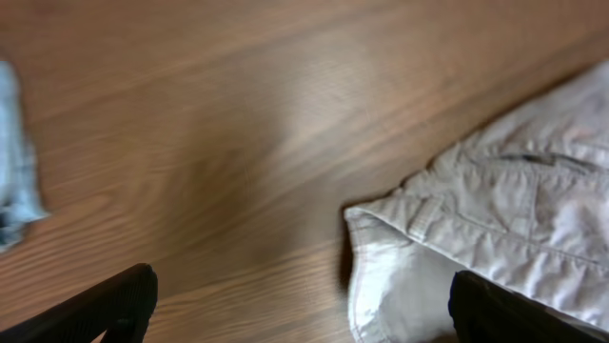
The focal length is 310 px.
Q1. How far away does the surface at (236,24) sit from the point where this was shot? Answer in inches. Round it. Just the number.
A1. 12

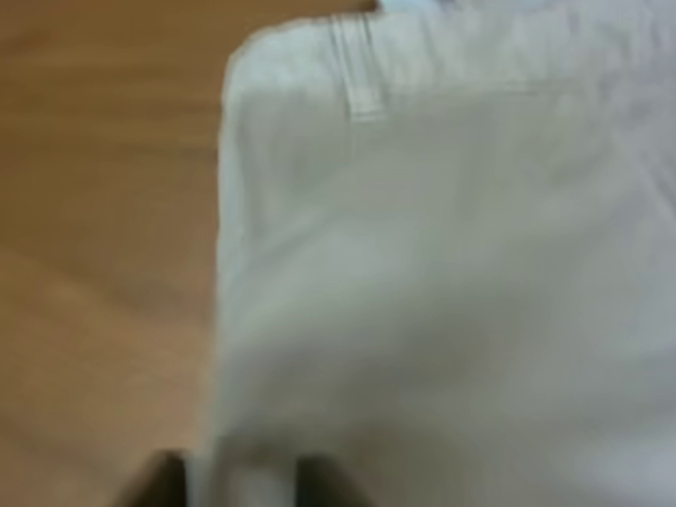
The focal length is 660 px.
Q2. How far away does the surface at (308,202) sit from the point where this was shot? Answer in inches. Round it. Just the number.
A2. 11

